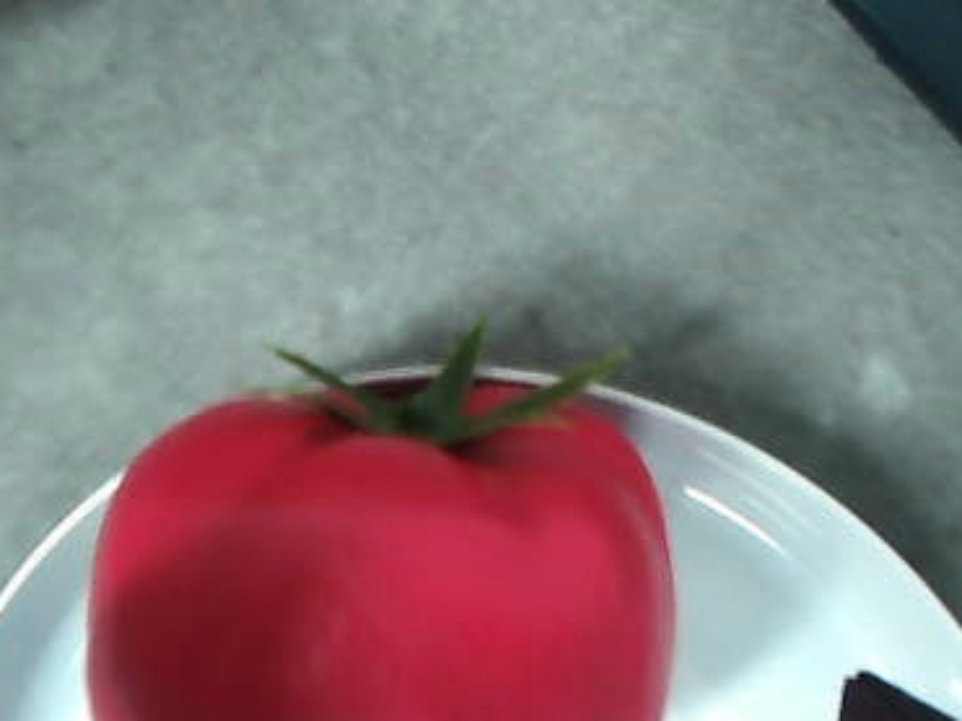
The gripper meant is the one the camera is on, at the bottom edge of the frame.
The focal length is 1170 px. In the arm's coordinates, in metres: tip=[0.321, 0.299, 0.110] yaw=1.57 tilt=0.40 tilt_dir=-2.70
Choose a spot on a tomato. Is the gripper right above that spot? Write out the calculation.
Tomato: at (377, 649)
Going straight down, the gripper lands at: (416, 713)
Error right in the image ≈ -0.003 m
Error up in the image ≈ 0.007 m
Image right, in the arm's axes = (cos(yaw), sin(yaw)) = (cos(1.57), sin(1.57)) = (0.001, 1.000)
Image up, in the arm's axes = (-sin(yaw), cos(yaw)) = (-1.000, 0.001)
Move = error right * image right + error up * image up = -0.003 * (0.001, 1.000) + 0.007 * (-1.000, 0.001) = (-0.007, -0.003) m
Target = tip + move = (0.321, 0.299) + (-0.007, -0.003) = (0.314, 0.296) m
Distance to move = sqrt((-0.007)^2 + (-0.003)^2) = 0.008 m
Lined up (within 0.02 m)? 0.008 < 0.02, so yes
